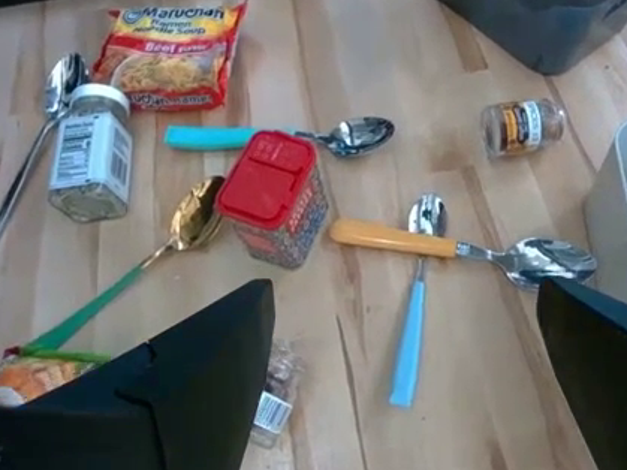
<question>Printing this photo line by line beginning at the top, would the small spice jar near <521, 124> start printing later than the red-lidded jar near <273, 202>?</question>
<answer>no</answer>
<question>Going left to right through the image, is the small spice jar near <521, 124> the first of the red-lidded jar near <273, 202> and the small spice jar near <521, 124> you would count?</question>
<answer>no</answer>
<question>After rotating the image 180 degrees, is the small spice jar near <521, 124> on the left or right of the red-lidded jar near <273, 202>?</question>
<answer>left</answer>
